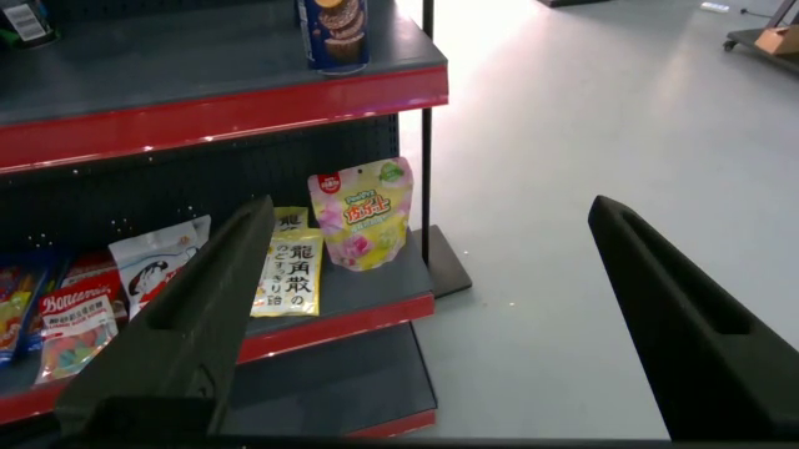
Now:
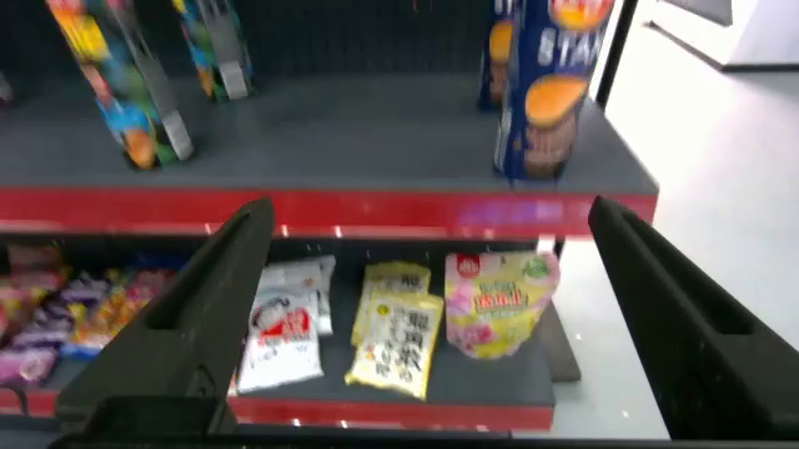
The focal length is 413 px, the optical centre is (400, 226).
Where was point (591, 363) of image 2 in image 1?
[478, 271]
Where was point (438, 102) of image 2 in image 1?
[259, 25]
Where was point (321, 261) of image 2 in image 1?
[195, 221]
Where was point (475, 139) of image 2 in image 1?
[292, 46]
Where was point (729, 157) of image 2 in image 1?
[566, 79]
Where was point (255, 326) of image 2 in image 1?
[134, 293]
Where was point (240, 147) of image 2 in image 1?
[47, 85]
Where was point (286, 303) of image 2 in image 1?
[164, 266]
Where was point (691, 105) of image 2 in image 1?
[530, 38]
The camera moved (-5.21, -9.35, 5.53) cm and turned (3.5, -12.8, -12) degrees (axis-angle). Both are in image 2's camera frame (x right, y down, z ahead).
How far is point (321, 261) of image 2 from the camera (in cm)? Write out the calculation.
Same point in image 1: (195, 221)
Lens distortion: small
With the camera's turn undone = (195, 221) rotated by (-3.5, 12.8, 12) degrees = (302, 216)
Disparity in y = 216 − 261 = -45 px
Pixels from centre = 216 − 226 = -10 px
Depth = (focal length × move down − pixels from centre × move ahead) / disparity = (413 × (-9.35) − (-10) × 5.53) / (-45) = (-3861.55 − (-55.3)) / (-45) = -3806.25 / (-45) = 84.6 cm
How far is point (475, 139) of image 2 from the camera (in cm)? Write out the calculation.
Same point in image 1: (292, 46)
Lens distortion: small
With the camera's turn undone = (292, 46) rotated by (-3.5, 12.8, 12) degrees = (422, 71)
Disparity in y = 71 − 139 = -68 px
Pixels from centre = 71 − 226 = -155 px
Depth = (focal length × move down − pixels from centre × move ahead) / disparity = (413 × (-9.35) − (-155) × 5.53) / (-68) = (-3861.55 − (-857.15)) / (-68) = -3004.4 / (-68) = 44.2 cm
